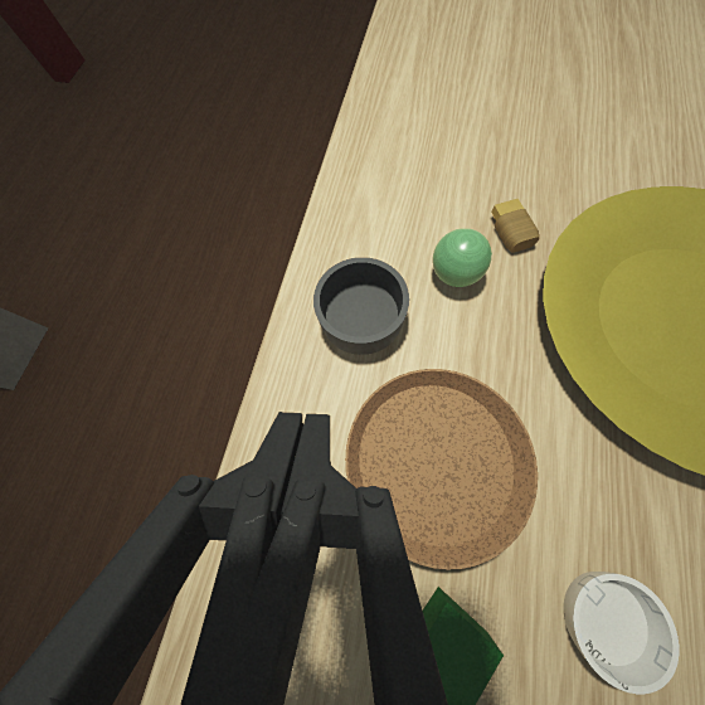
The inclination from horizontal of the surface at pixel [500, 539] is 64 deg.
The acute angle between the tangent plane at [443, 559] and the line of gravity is 27 deg.
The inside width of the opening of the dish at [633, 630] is 4.7 cm.
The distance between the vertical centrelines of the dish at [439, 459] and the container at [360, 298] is 11.9 cm.
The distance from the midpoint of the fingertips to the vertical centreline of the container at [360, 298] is 10.3 cm.
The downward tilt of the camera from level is 71 deg.
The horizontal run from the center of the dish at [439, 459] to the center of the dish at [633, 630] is 12.7 cm.
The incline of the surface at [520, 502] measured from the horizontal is 64 deg.
